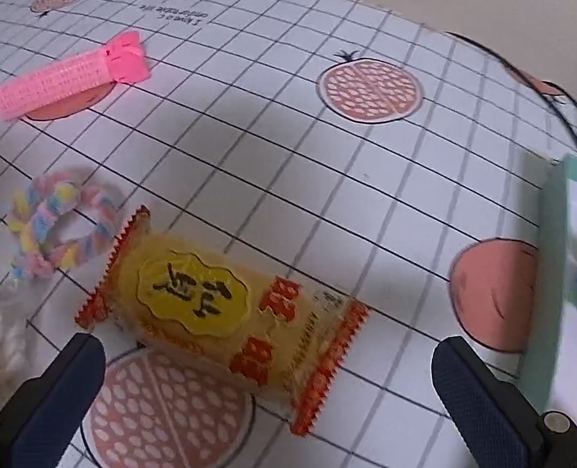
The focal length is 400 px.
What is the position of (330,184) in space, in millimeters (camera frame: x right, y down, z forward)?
(20, -24, 192)

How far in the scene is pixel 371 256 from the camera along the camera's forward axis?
17.4cm

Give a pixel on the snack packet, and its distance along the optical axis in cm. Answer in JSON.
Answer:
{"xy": [223, 311], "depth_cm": 13.2}

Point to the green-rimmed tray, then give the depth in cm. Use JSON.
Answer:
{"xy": [557, 270], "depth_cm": 14.8}

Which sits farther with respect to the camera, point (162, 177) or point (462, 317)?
point (162, 177)

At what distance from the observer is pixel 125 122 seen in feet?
0.676

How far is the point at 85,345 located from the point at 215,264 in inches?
2.33

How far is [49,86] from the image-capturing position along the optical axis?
198mm

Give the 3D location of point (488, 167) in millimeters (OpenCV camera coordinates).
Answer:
(116, -38, 206)

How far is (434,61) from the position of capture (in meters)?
0.252

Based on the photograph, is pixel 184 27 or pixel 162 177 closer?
pixel 162 177

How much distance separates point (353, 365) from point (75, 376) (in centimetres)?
10.4

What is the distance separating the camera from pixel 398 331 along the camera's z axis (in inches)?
6.20

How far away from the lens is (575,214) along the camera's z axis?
0.187 m

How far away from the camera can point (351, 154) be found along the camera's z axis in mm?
202

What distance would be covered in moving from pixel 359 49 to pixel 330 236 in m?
0.153

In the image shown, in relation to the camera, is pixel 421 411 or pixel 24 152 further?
pixel 24 152

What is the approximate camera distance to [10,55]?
24.3 cm

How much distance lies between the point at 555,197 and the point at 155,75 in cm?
24.5
